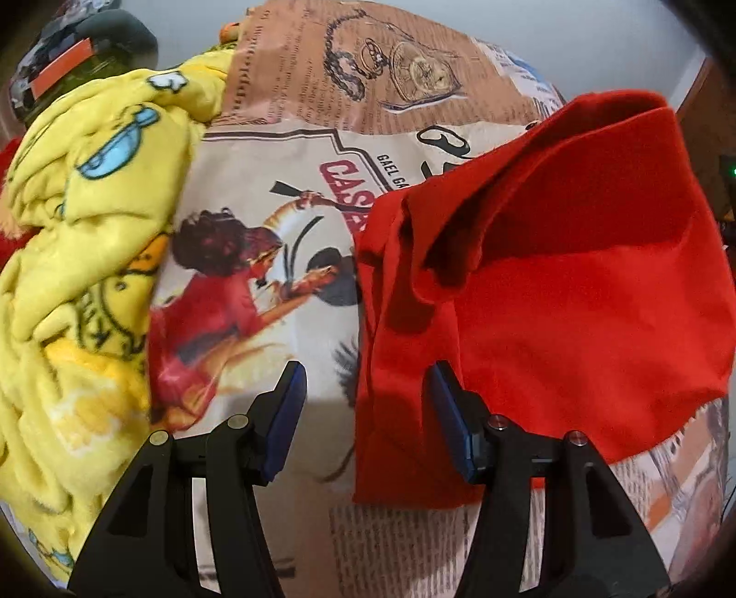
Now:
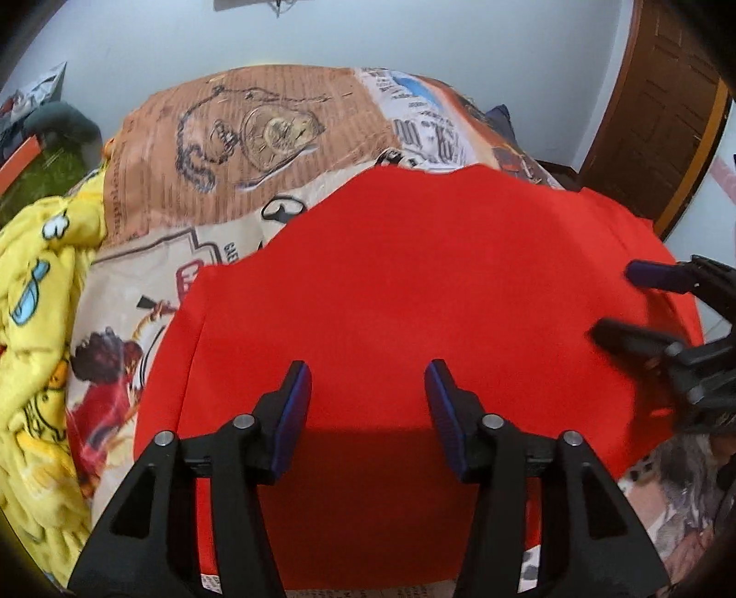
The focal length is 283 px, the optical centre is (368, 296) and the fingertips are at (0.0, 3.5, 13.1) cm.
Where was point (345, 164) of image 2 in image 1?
[500, 120]
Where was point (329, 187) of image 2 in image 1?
[490, 135]
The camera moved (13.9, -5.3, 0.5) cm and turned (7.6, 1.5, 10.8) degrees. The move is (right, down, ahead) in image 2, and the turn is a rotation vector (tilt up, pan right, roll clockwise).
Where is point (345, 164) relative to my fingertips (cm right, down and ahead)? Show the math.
In image 1: (500, 120)
Lens distortion: too large to triangulate
Depth by eye ≈ 29.0 cm
Right of the camera ≈ -2.6 cm
Down from the camera ≈ -14.6 cm
From the fingertips = (right, down, depth) - fingertips = (-2.6, -14.6, 29.0) - (0.0, 3.5, 13.1) = (-2.6, -18.1, 15.9) cm
Between the fingers? no
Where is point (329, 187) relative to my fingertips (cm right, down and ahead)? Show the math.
In image 1: (490, 135)
Lens distortion: too large to triangulate
Depth by eye ≈ 28.3 cm
Right of the camera ≈ -4.2 cm
Down from the camera ≈ -11.6 cm
From the fingertips = (right, down, depth) - fingertips = (-4.2, -11.6, 28.3) - (0.0, 3.5, 13.1) = (-4.2, -15.1, 15.2) cm
Between the fingers? no
